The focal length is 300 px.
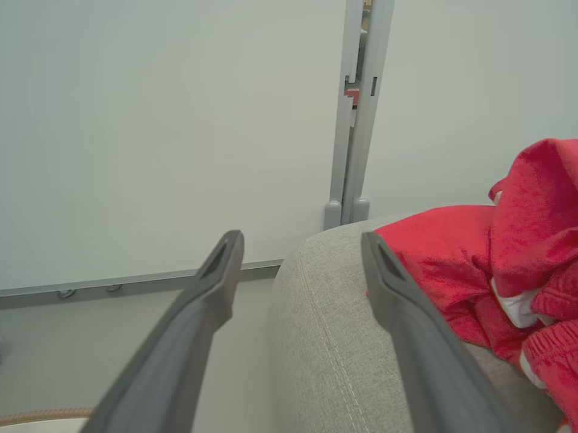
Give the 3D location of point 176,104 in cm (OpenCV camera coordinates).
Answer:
(-19.5, -19.5, 51.0)

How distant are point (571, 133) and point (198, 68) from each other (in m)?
0.846

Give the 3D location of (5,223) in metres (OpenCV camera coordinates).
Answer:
(-0.556, 0.014, 0.559)

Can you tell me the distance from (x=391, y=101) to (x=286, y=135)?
217mm

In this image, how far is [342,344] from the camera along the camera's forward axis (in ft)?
0.854

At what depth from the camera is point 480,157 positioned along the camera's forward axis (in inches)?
26.54

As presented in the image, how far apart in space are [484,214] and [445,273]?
0.185 ft

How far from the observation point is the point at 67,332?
639 millimetres

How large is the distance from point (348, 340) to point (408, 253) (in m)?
0.095

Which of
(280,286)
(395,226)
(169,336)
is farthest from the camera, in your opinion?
(280,286)

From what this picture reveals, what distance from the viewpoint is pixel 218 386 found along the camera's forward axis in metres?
0.544

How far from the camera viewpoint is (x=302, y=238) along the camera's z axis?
28.07 inches

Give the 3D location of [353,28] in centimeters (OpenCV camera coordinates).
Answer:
(11.2, -32.5, 50.1)

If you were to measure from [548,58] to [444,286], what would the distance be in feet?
2.173

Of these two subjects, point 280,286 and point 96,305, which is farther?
point 96,305

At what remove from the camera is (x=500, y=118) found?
2.061 feet

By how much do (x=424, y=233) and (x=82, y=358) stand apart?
695 mm

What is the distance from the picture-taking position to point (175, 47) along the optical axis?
0.466 m

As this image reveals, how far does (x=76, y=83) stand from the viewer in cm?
46.4

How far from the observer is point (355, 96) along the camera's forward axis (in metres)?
0.570

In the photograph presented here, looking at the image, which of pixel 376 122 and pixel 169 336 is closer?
pixel 169 336

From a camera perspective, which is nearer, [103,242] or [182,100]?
[182,100]

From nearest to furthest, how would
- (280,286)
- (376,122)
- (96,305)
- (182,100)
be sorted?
(280,286), (182,100), (376,122), (96,305)
